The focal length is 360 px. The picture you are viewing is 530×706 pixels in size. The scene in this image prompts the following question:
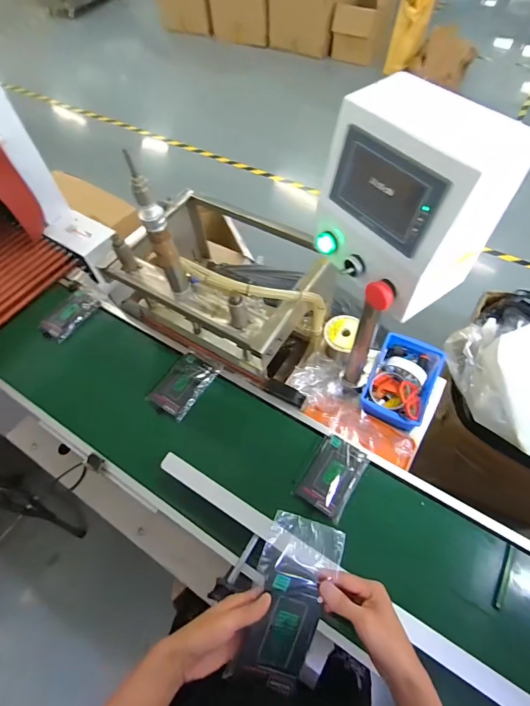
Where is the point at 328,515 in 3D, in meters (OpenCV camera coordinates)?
(0.110, 0.282, 0.633)

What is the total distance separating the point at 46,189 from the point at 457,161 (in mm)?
1071

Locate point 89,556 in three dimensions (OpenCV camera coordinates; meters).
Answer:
(-0.624, 0.724, 1.313)

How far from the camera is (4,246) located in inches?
40.01

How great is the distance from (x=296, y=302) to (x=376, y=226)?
239 millimetres

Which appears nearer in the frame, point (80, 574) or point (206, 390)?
point (206, 390)

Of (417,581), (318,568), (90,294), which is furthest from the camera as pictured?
(90,294)

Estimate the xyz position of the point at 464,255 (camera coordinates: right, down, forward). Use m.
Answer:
(0.241, -0.118, 0.435)

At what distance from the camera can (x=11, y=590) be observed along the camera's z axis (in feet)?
4.057

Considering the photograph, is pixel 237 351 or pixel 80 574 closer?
pixel 237 351

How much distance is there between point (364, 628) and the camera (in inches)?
16.42

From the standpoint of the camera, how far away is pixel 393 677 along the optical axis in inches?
15.67

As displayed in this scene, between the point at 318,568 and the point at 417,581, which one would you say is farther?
the point at 417,581

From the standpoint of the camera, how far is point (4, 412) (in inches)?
39.18

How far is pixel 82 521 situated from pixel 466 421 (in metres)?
1.329

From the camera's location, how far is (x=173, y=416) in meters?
0.744

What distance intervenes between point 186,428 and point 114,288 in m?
0.612

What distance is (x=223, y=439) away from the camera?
0.699 metres

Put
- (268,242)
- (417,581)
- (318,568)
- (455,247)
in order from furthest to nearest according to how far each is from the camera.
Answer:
(268,242), (417,581), (318,568), (455,247)

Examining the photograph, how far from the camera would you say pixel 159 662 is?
39.9cm

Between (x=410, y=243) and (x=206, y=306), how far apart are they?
375 millimetres

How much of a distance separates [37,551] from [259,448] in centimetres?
111.3

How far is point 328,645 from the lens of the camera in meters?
0.599
